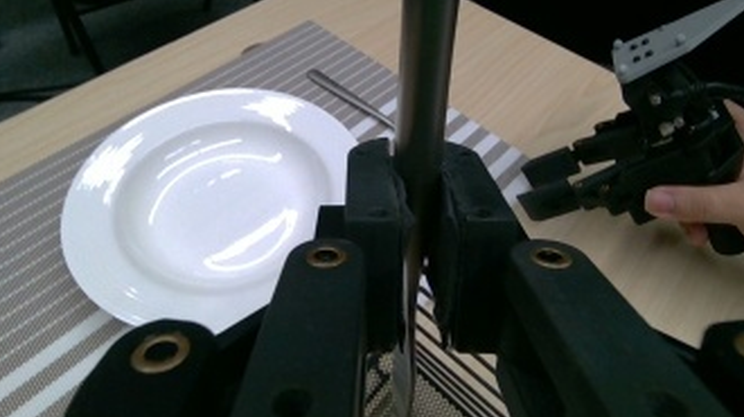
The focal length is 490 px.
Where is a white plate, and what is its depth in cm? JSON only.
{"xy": [201, 185], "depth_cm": 37.8}
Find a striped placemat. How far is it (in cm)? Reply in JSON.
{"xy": [3, 334], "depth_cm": 30.5}
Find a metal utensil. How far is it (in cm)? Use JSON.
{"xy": [314, 73], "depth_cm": 48.6}
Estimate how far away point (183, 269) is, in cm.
33.0
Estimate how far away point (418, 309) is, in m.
0.33
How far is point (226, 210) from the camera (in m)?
0.37
